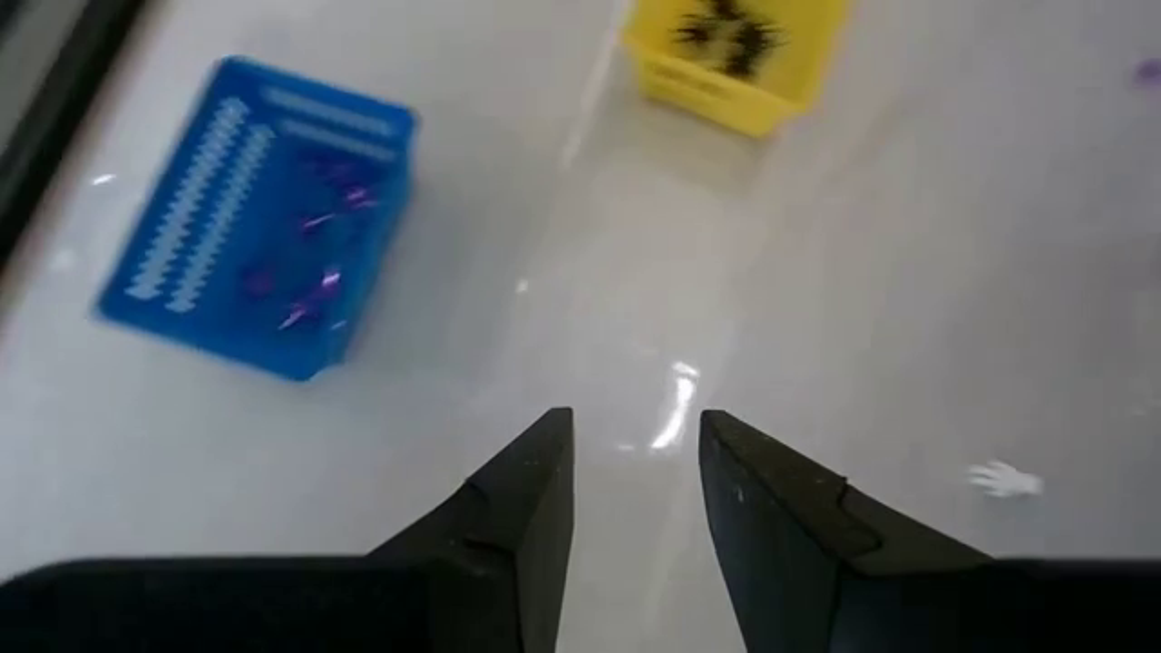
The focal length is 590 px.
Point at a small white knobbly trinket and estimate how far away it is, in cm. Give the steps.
Pixel: (1005, 483)
Opposite edges: (969, 479), (1042, 479)
Size in pixels = 1042 - 969 = 73 px
Real size ≈ 4.0 cm
Distance = focal length × real size / size in pixels = 590 × 4.0 / 73 = 32.3 cm
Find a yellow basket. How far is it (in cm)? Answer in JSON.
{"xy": [751, 106], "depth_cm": 33.9}
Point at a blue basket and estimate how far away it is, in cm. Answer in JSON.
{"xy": [243, 278], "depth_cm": 34.2}
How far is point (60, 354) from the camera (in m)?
0.333
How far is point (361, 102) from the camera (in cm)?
31.1
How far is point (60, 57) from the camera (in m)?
0.357
